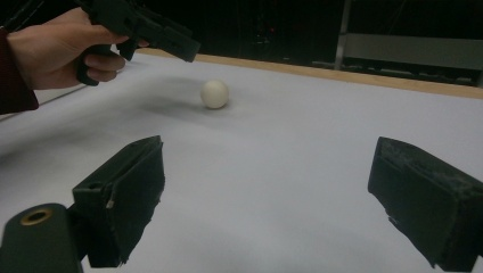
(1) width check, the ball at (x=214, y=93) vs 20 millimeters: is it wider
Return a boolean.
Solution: true
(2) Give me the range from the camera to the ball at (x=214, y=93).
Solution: 32.7 centimeters
